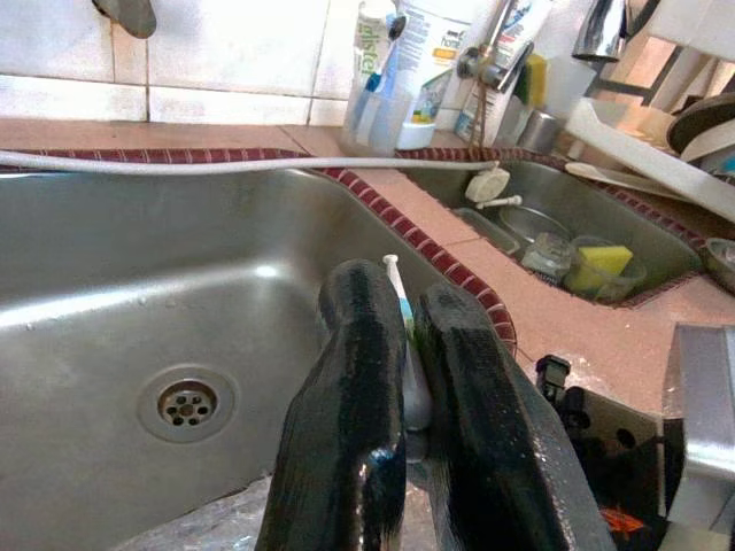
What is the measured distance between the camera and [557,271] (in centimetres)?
55.6

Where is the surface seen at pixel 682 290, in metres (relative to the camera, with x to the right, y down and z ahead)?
(0.345, 0.018, 0.507)

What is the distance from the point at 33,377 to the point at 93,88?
0.863 ft

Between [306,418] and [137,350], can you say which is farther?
[137,350]

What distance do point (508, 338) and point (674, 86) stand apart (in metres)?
0.836

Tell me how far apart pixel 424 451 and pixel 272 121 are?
0.545 meters

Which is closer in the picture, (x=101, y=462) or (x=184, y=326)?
(x=101, y=462)

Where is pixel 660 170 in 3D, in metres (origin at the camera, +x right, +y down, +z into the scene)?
(0.441, -0.157, 0.696)

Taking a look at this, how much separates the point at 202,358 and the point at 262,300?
103 millimetres

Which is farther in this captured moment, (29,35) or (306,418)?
(29,35)

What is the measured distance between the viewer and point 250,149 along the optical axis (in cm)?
48.9

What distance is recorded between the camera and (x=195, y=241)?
488mm

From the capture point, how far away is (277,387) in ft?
1.498

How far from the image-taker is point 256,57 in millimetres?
504

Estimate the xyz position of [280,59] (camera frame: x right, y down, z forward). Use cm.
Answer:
(-10.0, -24.3, 52.1)

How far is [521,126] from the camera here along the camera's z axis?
0.726 meters

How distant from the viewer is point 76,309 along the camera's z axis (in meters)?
0.440

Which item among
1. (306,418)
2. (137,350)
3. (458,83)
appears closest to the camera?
(306,418)

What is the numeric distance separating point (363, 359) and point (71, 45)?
0.471 m

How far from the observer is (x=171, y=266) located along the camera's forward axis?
1.603 feet

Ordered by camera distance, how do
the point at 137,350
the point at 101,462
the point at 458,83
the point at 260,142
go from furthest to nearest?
the point at 458,83
the point at 260,142
the point at 137,350
the point at 101,462

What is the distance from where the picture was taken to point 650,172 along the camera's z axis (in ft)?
2.323

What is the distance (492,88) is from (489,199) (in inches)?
6.49
